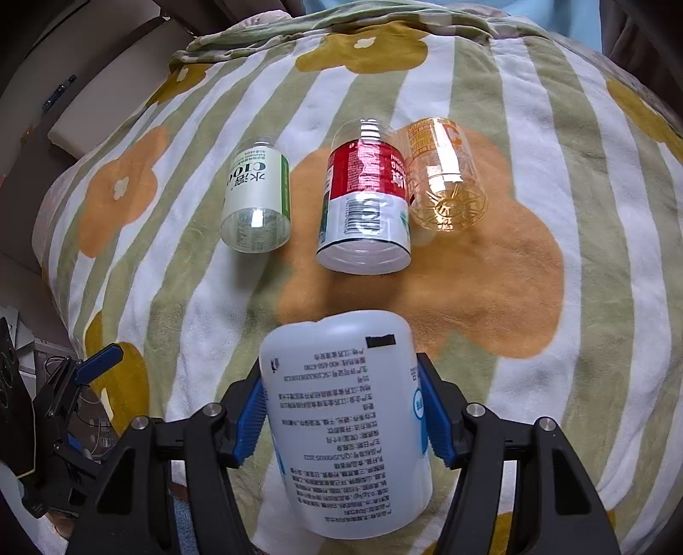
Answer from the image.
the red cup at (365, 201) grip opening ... 6.0 centimeters.
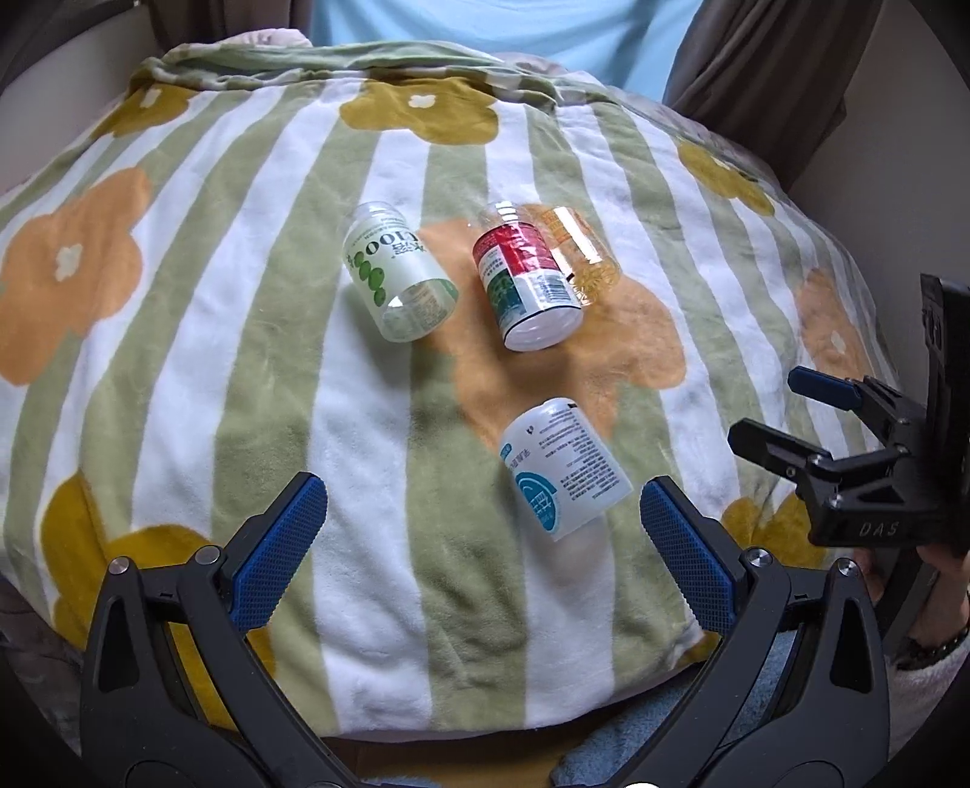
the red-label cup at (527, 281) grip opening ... 5.9 centimeters.
